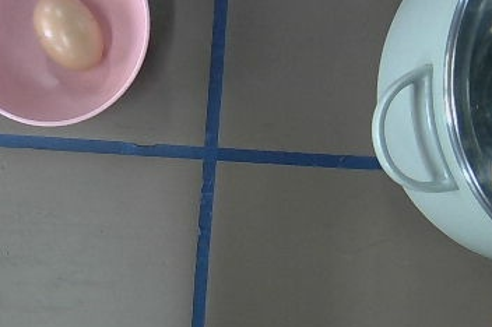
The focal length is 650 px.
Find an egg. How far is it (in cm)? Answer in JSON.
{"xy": [67, 28], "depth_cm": 46.1}
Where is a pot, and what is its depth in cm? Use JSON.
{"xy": [433, 71], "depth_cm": 35.8}
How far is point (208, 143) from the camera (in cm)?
48.9
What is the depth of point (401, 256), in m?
0.496
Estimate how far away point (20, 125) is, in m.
0.490
